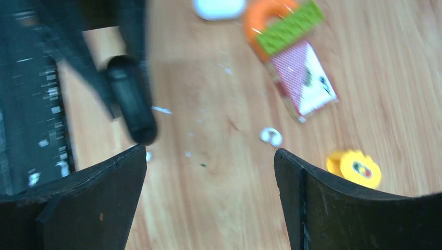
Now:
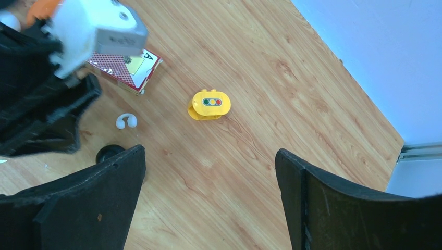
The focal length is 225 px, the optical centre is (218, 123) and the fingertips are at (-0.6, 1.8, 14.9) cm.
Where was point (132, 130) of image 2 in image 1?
[269, 147]
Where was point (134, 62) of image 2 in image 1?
[312, 88]
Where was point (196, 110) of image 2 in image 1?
[341, 168]
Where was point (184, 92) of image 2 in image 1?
[334, 140]
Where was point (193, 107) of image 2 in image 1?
[340, 162]
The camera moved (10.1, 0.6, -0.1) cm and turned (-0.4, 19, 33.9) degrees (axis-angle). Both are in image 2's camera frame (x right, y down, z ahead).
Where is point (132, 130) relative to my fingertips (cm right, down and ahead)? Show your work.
In image 1: (269, 147)
Lens distortion: small
Corrected for the turn = (269, 147) rotated by (0.4, -19, -33.9) degrees = (202, 134)
Shift in x = 202 - 132 = 70 px
Pixels from centre = 202 - 218 = -16 px
Depth = (focal length · move right - pixels from centre · move ahead) / shift = (225 · 10.1 - (-16) · (-0.1)) / 70 = (2272.5 - 1.6) / 70 = 2270.9 / 70 = 32.4 cm
Right of the camera = (x - centre x) · depth / focal length = (132 - 218) · 32.4 / 225 = -12.4 cm
Down from the camera = (y - centre y) · depth / focal length = (130 - 123) · 32.4 / 225 = 1.0 cm
Offset = (right, down, depth) - fingertips = (-12.4, 1.0, 32.4) - (-0.6, 1.8, 14.9) = (-11.8, -0.8, 17.5) cm
Between the fingers? no
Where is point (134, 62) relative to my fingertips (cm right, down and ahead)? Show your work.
In image 1: (312, 88)
Lens distortion: small
Corrected for the turn = (312, 88) rotated by (0.4, -19, -33.9) degrees = (203, 66)
Shift in x = 203 - 134 = 69 px
Pixels from centre = 203 - 218 = -15 px
Depth = (focal length · move right - pixels from centre · move ahead) / shift = (225 · 10.1 - (-15) · (-0.1)) / 69 = (2272.5 - 1.5) / 69 = 2271 / 69 = 32.9 cm
Right of the camera ≈ -12.5 cm
Down from the camera ≈ -9.1 cm
Offset = (right, down, depth) - fingertips = (-12.5, -9.1, 32.9) - (-0.6, 1.8, 14.9) = (-11.9, -10.9, 18.0) cm
Between the fingers? no
